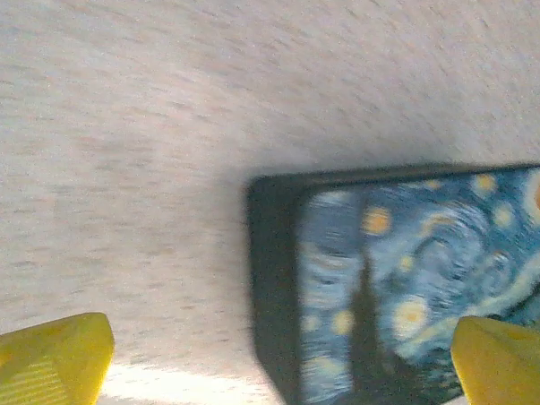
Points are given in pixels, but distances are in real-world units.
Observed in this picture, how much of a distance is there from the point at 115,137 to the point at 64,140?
0.023 m

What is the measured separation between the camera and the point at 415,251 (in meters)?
0.163

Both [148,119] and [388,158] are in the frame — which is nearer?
[148,119]

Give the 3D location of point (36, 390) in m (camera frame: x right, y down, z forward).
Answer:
(-0.045, 0.036, 0.067)

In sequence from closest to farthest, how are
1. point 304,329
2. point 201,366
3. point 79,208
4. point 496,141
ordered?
1. point 304,329
2. point 79,208
3. point 201,366
4. point 496,141

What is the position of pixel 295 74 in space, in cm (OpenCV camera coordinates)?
(1.6, -7.6, 20.9)

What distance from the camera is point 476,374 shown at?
3.17 inches

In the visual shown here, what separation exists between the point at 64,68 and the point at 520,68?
1.077 ft

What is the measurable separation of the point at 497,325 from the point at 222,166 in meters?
0.153

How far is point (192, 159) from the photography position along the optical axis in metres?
0.193

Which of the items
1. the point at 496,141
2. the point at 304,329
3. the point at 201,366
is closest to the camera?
the point at 304,329

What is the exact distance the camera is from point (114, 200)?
181 millimetres

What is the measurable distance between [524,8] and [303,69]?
0.680ft

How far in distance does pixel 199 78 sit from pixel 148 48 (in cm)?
2.8

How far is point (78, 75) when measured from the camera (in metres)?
0.168

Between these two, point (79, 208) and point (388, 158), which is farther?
point (388, 158)

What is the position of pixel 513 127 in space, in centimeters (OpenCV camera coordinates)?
(20.5, -6.3, 28.8)

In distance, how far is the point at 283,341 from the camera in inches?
6.30

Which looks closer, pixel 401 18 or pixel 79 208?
pixel 79 208

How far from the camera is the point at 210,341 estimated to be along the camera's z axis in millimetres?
211

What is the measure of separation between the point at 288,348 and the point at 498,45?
27.9cm

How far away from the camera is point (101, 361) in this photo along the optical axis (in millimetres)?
89

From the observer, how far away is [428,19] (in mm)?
240
